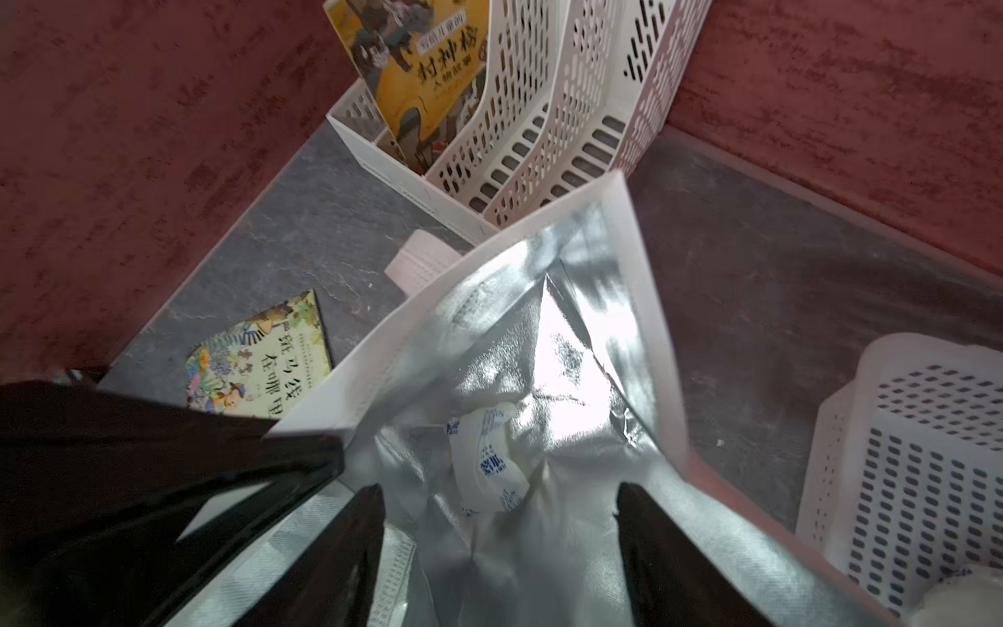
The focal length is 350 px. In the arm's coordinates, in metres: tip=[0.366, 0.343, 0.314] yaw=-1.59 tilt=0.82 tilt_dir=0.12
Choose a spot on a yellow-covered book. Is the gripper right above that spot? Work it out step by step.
Yellow-covered book: pixel (416, 44)
Spot straight below the gripper: (538, 462)
Offset right in the picture ≈ -0.092 m
Offset up in the picture ≈ 0.333 m
Picture right, in the arm's axes = (cos(yaw), sin(yaw)) = (cos(-1.59), sin(-1.59)) = (-0.019, -1.000)
Picture up, in the arm's axes = (-sin(yaw), cos(yaw)) = (1.000, -0.019)
Move = offset right × picture right + offset up × picture up = -0.092 × (-0.019, -1.000) + 0.333 × (1.000, -0.019) = (0.335, 0.086) m
Target = tip + move = (0.366, 0.343) + (0.335, 0.086) = (0.701, 0.429) m
Length of the move = √(0.335² + 0.086²) = 0.346 m
Lined up (within 0.02 m)? 0.346 ≥ 0.02, so no
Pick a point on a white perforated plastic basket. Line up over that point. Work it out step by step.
White perforated plastic basket: pixel (900, 514)
Spot straight below the gripper: (538, 462)
Offset right in the picture ≈ 0.319 m
Offset up in the picture ≈ -0.036 m
Picture right, in the arm's axes = (cos(yaw), sin(yaw)) = (cos(-1.59), sin(-1.59)) = (-0.019, -1.000)
Picture up, in the arm's axes = (-sin(yaw), cos(yaw)) = (1.000, -0.019)
Move = offset right × picture right + offset up × picture up = 0.319 × (-0.019, -1.000) + (-0.036) × (1.000, -0.019) = (-0.042, -0.318) m
Target = tip + move = (0.366, 0.343) + (-0.042, -0.318) = (0.324, 0.025) m
Length of the move = √((-0.042)² + (-0.318)²) = 0.321 m
Lined up to begin with (within 0.02 m)? 0.321 ≥ 0.02, so no
